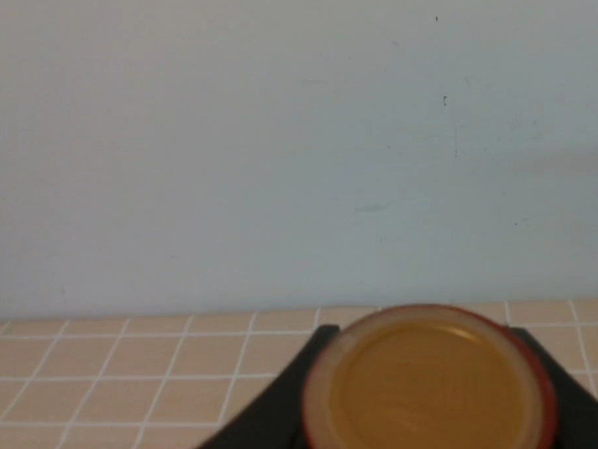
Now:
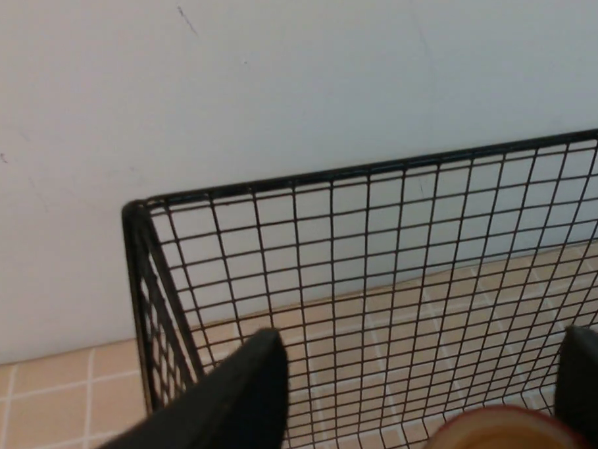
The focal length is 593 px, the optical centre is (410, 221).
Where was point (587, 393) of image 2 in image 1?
on the gripper
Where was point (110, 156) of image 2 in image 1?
[529, 124]
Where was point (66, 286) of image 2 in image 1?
[450, 249]
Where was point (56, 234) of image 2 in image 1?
[463, 196]
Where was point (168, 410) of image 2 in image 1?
on the gripper
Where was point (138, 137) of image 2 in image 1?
[558, 107]
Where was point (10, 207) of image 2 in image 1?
[440, 164]
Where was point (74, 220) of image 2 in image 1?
[480, 184]
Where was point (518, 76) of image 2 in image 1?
out of view
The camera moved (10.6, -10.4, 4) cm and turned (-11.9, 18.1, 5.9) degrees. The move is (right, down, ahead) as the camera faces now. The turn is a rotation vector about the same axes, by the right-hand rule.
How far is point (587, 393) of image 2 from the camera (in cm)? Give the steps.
Same point in image 1: it moves with the camera, so can't triangulate
Depth ≈ 10.1 cm
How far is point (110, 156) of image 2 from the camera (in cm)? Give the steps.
Same point in image 1: (529, 124)
Lens distortion: small
Without the rotation = (529, 124) rotated by (11.9, -18.1, -5.9) degrees = (323, -11)
Shift in x = 323 - 110 = 213 px
Pixels from centre = 323 - 410 = -87 px
Depth = (focal length * move right - pixels from centre * move ahead) / shift = (593 * 10.6 - (-87) * 4) / 213 = (6285.8 - (-348)) / 213 = 6633.8 / 213 = 31.1 cm
